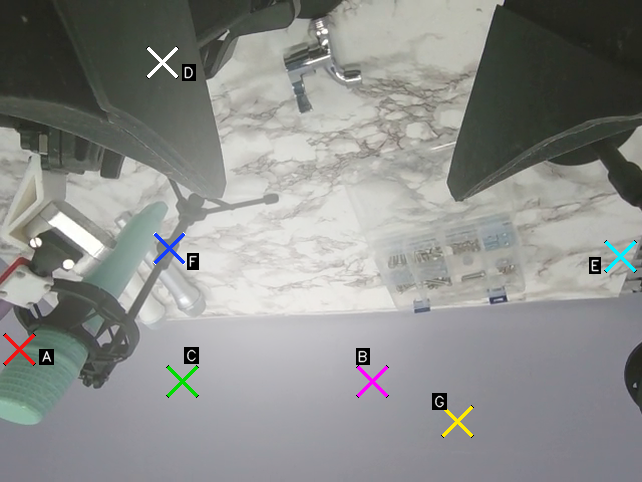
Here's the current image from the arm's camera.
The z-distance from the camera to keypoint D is 0.092 meters.
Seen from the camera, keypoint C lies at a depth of 0.725 meters.
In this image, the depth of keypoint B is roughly 0.635 meters.
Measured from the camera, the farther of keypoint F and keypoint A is keypoint F.
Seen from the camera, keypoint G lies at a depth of 0.556 meters.
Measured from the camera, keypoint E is 0.569 meters away.
